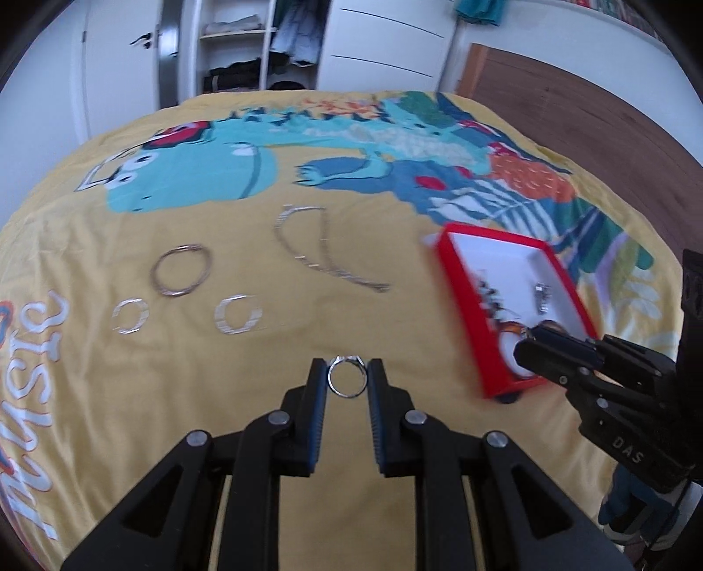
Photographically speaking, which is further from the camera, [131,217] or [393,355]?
[131,217]

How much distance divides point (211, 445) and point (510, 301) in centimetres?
33.8

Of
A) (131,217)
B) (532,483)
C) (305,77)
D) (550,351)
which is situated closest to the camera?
(532,483)

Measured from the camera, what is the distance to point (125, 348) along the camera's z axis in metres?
0.181

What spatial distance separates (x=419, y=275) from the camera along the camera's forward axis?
0.291 meters

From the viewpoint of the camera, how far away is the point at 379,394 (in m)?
0.092

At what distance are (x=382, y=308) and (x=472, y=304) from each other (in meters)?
0.091

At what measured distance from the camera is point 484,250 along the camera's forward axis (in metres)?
0.340

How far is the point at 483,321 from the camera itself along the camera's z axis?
0.230m

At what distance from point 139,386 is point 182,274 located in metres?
0.125

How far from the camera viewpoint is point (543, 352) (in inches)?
4.89

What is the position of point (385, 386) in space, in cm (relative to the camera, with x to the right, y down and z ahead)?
(1.4, 3.4, 9.7)

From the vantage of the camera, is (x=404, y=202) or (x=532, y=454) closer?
(x=532, y=454)

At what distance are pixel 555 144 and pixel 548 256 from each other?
817mm

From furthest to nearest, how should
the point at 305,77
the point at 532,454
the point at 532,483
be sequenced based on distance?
the point at 305,77, the point at 532,454, the point at 532,483

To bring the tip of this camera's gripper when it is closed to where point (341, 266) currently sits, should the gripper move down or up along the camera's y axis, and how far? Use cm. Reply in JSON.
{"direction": "up", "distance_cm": 6.6}

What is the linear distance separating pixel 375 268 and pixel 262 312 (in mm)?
127

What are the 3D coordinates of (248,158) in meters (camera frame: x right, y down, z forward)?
(-0.179, -0.247, 0.414)

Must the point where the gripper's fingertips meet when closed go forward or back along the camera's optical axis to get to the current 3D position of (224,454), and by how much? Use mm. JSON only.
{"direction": "back", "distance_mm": 66}

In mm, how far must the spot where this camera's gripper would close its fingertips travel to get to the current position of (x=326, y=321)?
111

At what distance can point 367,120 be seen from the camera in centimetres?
66.0

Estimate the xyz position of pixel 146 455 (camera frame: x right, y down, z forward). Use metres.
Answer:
(-0.149, 0.117, 0.131)

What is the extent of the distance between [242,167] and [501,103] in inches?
48.23

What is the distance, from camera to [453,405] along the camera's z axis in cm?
20.4

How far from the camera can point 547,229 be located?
0.426 m

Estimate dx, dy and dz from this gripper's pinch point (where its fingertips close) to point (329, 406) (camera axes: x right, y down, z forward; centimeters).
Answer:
(-1.4, 4.7, 6.2)

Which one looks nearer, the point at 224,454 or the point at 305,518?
the point at 224,454
